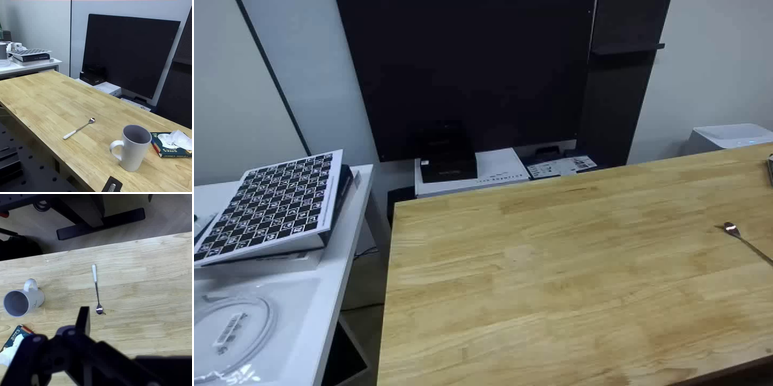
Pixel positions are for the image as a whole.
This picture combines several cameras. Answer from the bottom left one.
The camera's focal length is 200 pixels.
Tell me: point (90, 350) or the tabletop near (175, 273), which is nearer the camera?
point (90, 350)

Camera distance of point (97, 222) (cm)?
113.8 cm

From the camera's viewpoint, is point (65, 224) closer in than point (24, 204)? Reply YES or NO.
NO

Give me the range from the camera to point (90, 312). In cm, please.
70.5 cm

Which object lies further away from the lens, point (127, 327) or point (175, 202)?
point (175, 202)

